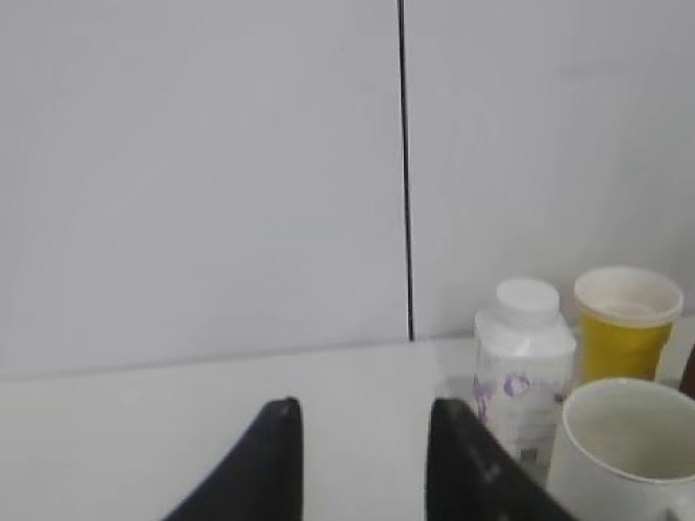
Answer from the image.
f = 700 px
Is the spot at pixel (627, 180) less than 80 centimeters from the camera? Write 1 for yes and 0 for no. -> 1
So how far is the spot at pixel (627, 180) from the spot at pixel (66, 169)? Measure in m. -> 0.432 meters.
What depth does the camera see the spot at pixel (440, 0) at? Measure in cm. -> 48.9 centimeters.
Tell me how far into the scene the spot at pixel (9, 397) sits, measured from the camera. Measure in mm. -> 578 millimeters.
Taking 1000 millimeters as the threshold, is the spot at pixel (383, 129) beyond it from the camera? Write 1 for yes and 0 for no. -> 0
